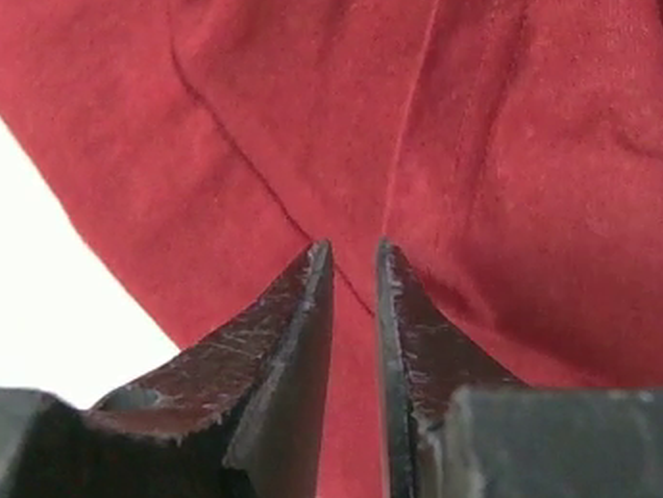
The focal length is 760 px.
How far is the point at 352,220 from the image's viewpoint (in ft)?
0.629

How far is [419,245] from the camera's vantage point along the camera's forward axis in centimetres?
18.1

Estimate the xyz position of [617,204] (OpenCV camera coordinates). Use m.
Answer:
(0.057, -0.009, 0.148)

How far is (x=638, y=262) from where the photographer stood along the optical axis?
15.1 cm

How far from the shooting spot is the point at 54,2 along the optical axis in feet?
0.668

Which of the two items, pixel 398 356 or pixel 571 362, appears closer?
pixel 398 356

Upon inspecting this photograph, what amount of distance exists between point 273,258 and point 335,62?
6.0 cm

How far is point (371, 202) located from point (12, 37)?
11.7 centimetres

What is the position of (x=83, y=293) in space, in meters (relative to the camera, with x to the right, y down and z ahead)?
(-0.089, 0.015, 0.281)

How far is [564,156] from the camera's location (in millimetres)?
153

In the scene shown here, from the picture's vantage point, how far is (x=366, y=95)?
0.574ft

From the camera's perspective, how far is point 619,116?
14.5 cm

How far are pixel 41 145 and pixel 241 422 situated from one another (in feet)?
0.598

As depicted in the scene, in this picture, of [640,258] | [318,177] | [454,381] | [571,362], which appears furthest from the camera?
[318,177]

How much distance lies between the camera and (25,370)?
0.315 meters

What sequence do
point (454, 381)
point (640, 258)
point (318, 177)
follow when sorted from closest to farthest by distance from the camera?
point (454, 381) < point (640, 258) < point (318, 177)

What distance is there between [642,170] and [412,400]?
0.091 metres

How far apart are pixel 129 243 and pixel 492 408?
8.11 inches

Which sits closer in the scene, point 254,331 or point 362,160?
point 254,331

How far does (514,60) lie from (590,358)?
0.068 metres

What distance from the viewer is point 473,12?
0.507ft

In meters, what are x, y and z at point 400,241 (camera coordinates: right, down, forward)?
(0.017, -0.002, 0.185)

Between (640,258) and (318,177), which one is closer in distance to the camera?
(640,258)
